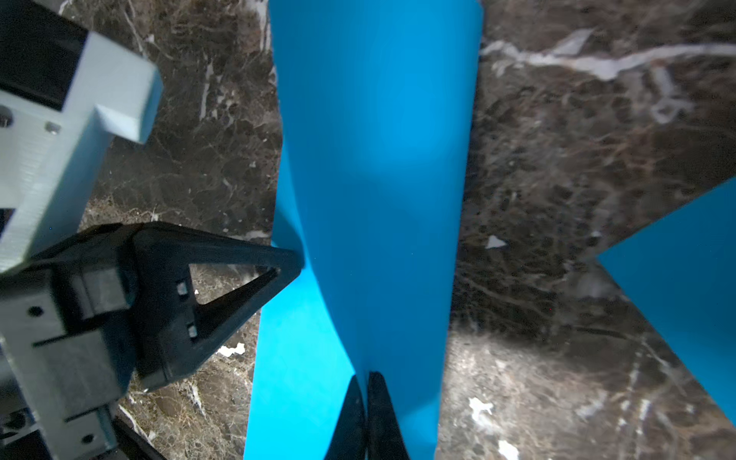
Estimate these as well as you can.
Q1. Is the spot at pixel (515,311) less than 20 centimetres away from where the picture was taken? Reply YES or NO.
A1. YES

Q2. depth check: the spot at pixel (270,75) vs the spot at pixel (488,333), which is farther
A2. The spot at pixel (270,75), I'd say.

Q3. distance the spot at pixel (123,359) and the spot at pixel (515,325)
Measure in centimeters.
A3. Best guess: 16.1 centimetres.

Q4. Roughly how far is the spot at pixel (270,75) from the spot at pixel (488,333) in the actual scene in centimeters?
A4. approx 19.5 centimetres

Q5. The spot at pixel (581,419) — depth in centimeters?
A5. I'd estimate 11.7 centimetres.

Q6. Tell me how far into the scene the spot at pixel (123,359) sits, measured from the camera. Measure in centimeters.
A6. The depth is 8.9 centimetres.

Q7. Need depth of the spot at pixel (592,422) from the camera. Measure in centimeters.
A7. That's 11.5 centimetres.

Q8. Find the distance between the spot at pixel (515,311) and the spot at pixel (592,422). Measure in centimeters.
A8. I get 5.4 centimetres.

